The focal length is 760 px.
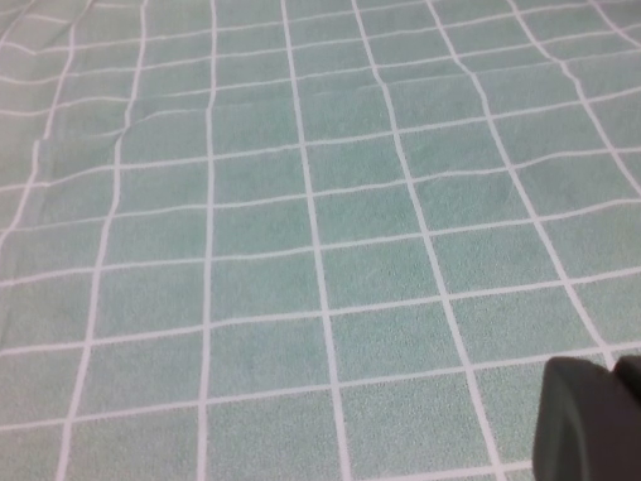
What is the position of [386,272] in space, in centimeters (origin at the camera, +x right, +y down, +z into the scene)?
(2.7, 1.3, 31.2)

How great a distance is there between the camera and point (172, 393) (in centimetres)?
27.5

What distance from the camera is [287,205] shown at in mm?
353

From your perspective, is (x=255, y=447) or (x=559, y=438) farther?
(x=255, y=447)

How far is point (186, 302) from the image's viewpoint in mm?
310

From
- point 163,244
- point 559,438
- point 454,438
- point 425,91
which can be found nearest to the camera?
point 559,438

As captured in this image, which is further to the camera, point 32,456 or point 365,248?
point 365,248

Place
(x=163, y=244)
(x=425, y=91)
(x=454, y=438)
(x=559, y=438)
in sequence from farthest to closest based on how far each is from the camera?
(x=425, y=91) → (x=163, y=244) → (x=454, y=438) → (x=559, y=438)

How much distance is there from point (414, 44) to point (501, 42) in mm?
50

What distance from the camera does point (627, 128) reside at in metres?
0.37

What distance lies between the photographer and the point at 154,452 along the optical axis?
257 mm

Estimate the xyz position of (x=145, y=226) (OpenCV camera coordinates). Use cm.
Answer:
(-8.1, -0.6, 35.1)

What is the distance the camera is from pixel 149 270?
327mm

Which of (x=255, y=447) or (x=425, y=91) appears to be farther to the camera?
(x=425, y=91)

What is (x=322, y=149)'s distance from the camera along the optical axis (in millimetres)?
384

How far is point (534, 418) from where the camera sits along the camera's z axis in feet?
0.83

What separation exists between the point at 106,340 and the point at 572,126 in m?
0.24

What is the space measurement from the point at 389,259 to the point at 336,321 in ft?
0.13

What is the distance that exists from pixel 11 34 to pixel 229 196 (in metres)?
0.25

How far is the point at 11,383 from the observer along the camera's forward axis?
286 mm

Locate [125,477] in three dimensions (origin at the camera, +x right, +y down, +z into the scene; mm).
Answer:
(-64, 78, 250)

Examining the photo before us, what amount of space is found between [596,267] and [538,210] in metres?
0.04

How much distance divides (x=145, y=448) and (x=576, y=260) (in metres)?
0.18
